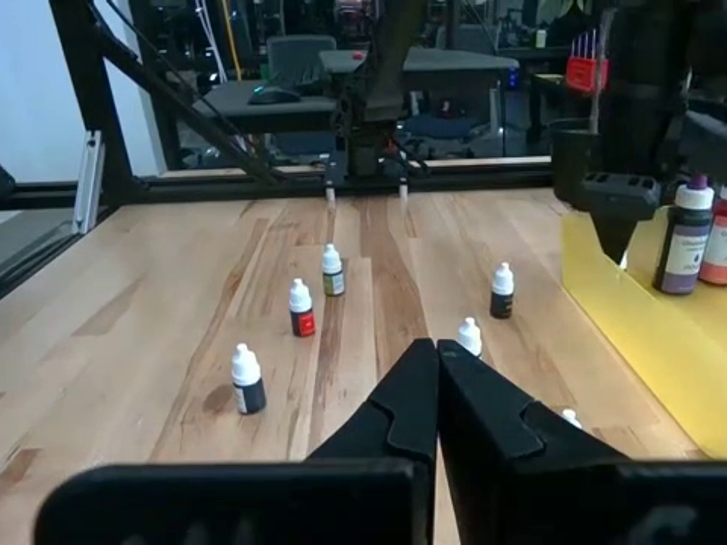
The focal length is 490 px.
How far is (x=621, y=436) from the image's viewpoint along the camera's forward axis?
0.954ft

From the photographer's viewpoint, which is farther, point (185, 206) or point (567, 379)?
point (185, 206)

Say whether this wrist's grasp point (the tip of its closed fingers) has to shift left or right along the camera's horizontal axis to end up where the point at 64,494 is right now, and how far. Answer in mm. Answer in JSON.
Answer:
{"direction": "left", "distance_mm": 38}

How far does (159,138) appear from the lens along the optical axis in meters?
2.08

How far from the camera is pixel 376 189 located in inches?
29.08

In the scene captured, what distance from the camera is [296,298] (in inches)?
15.69

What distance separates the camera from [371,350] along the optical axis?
38.5 centimetres

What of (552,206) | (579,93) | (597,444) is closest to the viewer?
(597,444)

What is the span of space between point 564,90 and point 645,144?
2.21m

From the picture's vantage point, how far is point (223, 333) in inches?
16.57

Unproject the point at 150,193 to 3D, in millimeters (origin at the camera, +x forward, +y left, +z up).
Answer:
(749, 316, 118)

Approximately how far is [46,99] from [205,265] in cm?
201.8

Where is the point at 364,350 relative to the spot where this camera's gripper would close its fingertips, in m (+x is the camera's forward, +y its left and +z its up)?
(0.277, 0.015, -0.042)

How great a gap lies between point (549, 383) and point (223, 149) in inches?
22.03

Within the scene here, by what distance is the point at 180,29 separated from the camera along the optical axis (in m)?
3.11

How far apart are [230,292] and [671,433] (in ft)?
1.25

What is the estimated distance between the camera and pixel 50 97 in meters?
2.09

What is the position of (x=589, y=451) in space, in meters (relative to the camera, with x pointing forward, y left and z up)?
(0.058, -0.027, -0.022)

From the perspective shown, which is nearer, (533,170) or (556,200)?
(556,200)

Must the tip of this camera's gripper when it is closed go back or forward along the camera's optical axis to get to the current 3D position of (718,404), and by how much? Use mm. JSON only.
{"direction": "forward", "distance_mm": 150}

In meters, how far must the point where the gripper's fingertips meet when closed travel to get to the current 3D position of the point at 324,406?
0.24

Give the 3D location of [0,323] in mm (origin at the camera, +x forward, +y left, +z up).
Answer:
(456, 326, -46)

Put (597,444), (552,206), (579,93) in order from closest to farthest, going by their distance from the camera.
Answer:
(597,444), (552,206), (579,93)

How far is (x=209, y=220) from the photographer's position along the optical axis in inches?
26.69

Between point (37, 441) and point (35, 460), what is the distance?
18 mm

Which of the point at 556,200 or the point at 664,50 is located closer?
the point at 664,50

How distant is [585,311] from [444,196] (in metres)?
0.34
